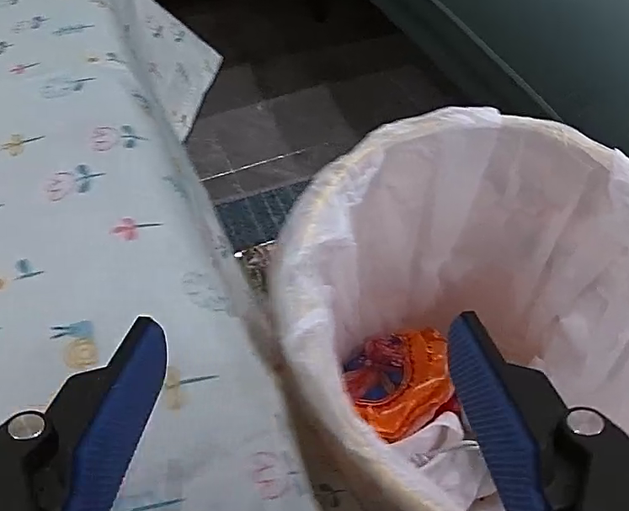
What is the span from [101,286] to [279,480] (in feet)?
0.283

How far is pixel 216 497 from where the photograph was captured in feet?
0.434

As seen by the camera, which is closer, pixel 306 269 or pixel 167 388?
pixel 167 388

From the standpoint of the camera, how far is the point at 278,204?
29.40 inches

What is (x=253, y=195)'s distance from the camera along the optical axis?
75.4 centimetres

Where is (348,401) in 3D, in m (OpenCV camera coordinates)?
(0.013, 0.055, 0.189)

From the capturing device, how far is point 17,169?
193 mm

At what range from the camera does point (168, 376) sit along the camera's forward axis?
151mm

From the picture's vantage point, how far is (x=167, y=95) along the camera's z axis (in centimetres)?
40.6

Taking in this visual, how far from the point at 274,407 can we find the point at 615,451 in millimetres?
110

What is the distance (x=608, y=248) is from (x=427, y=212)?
126mm

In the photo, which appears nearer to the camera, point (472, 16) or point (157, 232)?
point (157, 232)

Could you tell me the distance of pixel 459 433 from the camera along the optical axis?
1.104 ft

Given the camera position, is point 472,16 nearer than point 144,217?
No

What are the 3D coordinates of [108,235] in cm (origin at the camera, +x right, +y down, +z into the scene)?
(-7.5, -0.6, 17.8)

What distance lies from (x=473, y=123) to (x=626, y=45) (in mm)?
261

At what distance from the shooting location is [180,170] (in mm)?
228
